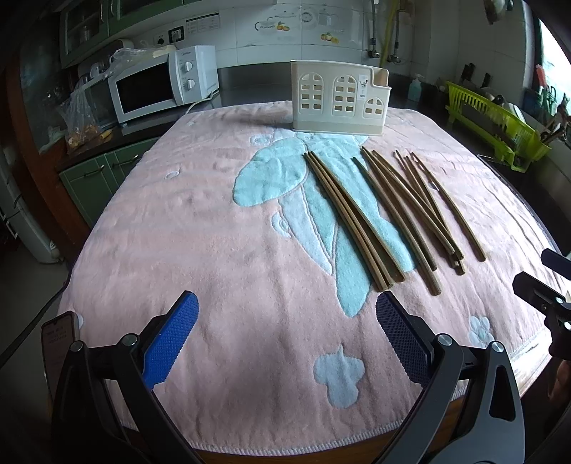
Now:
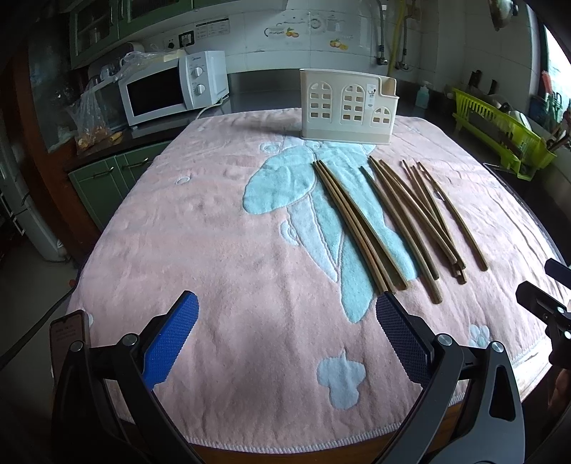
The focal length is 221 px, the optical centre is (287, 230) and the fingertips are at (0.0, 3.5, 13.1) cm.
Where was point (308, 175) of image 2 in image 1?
[299, 166]
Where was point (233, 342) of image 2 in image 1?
[226, 340]
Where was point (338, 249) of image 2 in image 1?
[332, 240]
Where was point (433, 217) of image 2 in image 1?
[428, 207]
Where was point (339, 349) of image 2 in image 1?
[336, 345]
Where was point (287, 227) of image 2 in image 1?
[278, 219]
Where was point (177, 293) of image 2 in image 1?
[168, 290]
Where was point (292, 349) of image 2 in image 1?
[287, 346]
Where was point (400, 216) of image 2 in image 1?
[395, 206]
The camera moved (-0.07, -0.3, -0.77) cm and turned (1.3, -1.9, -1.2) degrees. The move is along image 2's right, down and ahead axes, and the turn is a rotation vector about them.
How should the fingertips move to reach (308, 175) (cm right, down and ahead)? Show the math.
In image 1: (299, 166)
Lens distortion: small
With the camera's turn undone = (299, 166) rotated by (-1.3, 1.9, 1.2) degrees = (308, 172)
Disparity in y = 172 - 175 = -3 px, too small to triangulate
Depth: about 31.5 cm
Right of the camera: about 3.0 cm
Down from the camera: about -8.1 cm
Offset = (right, down, depth) - fingertips = (3.0, -8.1, 31.5) - (0.0, 3.5, 13.1) = (3.0, -11.6, 18.4) cm
Between the fingers? no
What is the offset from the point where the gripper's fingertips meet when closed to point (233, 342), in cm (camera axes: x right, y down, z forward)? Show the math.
In image 1: (226, 340)
Lens distortion: too large to triangulate
Depth: about 15.2 cm
Right of the camera: about -4.2 cm
Down from the camera: about 8.7 cm
Offset = (right, down, depth) - fingertips = (-4.2, 8.7, 15.2) - (0.0, 3.5, 13.1) = (-4.2, 5.2, 2.1) cm
Between the fingers? no
